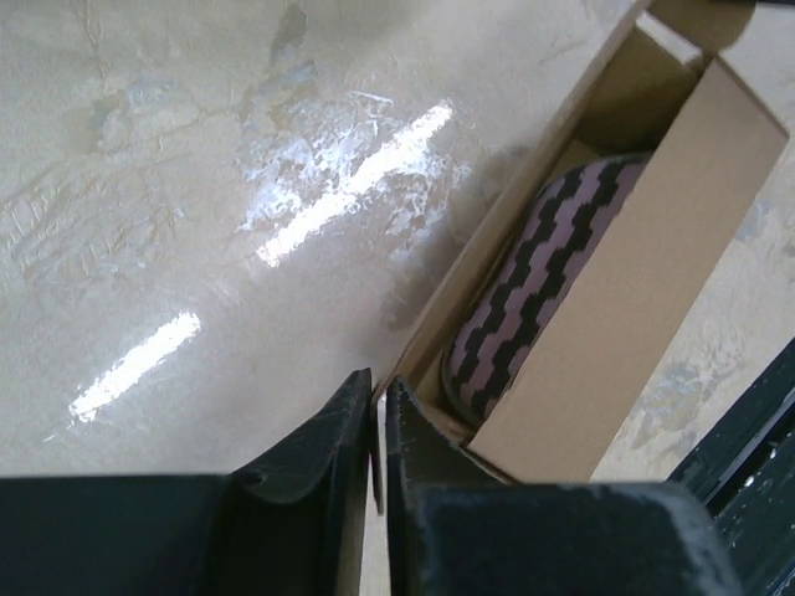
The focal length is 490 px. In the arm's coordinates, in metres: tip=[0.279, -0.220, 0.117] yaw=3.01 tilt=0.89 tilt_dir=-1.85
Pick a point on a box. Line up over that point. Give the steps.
Box: at (716, 142)
Going straight down, the gripper lands at: (352, 356)
Gap right in the image ≈ 0.131 m
Gap up in the image ≈ 0.087 m
Image right, in the arm's axes = (cos(yaw), sin(yaw)) = (cos(3.01), sin(3.01)) = (-0.991, 0.131)
Image up, in the arm's axes = (-sin(yaw), cos(yaw)) = (-0.131, -0.991)
Move = gap right · image right + gap up · image up = 0.131 · (-0.991, 0.131) + 0.087 · (-0.131, -0.991) = (-0.141, -0.069) m
Target = tip + move = (0.279, -0.220) + (-0.141, -0.069) = (0.138, -0.289) m
Length of the move = √((-0.141)² + (-0.069)²) = 0.157 m
Lined up already (within 0.02 m)? 0.157 ≥ 0.02, so no
